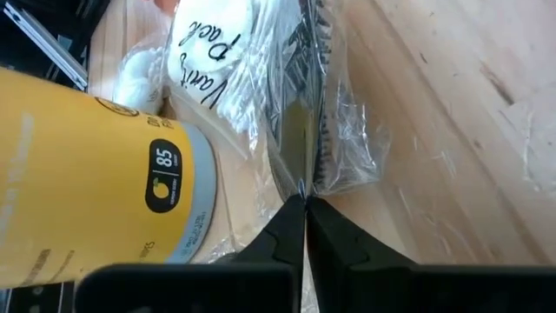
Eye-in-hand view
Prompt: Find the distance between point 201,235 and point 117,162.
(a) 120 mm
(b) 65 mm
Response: (b) 65 mm

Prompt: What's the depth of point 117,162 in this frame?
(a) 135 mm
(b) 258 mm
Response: (a) 135 mm

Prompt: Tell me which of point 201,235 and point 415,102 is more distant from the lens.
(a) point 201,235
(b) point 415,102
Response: (a) point 201,235

